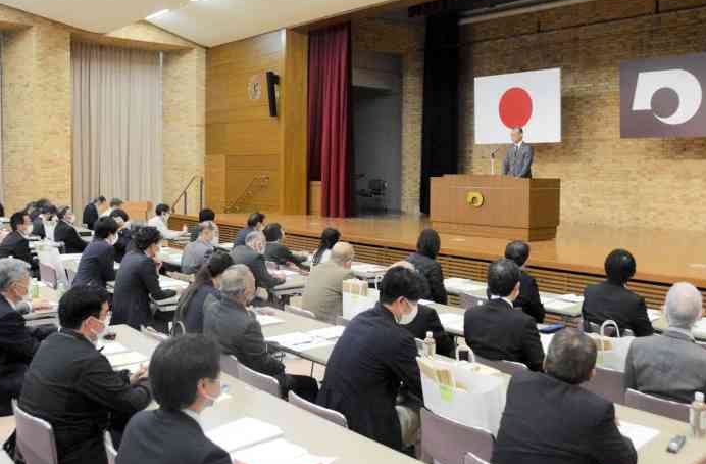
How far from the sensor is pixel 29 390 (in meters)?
2.99

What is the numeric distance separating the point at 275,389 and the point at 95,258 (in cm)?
345

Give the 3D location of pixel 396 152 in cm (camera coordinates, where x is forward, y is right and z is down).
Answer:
(1804, 107, -194)

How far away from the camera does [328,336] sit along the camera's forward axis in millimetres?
4459

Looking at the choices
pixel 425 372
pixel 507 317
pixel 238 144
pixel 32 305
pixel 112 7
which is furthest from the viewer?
pixel 238 144

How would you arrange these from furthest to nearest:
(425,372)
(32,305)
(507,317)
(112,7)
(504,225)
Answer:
1. (112,7)
2. (504,225)
3. (32,305)
4. (507,317)
5. (425,372)

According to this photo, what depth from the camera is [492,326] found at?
3.83 meters

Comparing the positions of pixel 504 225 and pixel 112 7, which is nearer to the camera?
pixel 504 225

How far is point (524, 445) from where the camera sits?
2479mm

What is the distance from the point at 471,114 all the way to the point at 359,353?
45.3 feet

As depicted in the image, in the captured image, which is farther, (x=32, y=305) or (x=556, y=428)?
(x=32, y=305)

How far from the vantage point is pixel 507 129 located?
1459cm

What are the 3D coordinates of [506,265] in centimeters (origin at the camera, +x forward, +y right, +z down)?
(392, 82, 18)

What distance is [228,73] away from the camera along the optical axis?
1647 cm

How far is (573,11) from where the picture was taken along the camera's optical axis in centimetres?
1439

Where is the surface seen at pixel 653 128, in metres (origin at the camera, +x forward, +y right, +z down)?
(12.49, 5.13, -1.77)

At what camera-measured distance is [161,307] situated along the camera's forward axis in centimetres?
595

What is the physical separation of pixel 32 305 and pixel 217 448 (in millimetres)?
3598

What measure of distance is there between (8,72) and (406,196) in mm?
9031

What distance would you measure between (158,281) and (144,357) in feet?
6.42

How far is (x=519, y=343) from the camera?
12.3 ft

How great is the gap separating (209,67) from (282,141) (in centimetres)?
315

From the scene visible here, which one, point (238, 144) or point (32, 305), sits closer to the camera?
point (32, 305)
